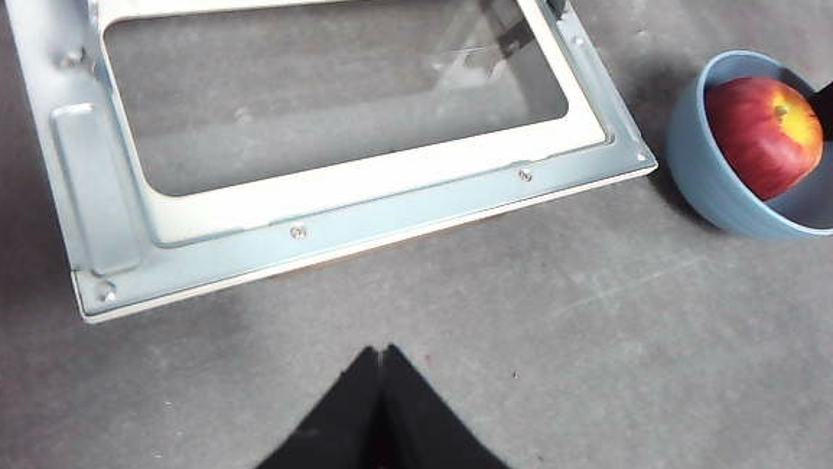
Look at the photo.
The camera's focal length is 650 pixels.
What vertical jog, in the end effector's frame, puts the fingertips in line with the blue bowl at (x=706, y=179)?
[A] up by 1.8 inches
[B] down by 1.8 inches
B

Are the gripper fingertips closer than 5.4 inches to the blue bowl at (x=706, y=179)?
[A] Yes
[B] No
B

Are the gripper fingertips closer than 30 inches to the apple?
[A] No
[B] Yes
B

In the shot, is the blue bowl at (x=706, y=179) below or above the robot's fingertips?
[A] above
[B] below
A

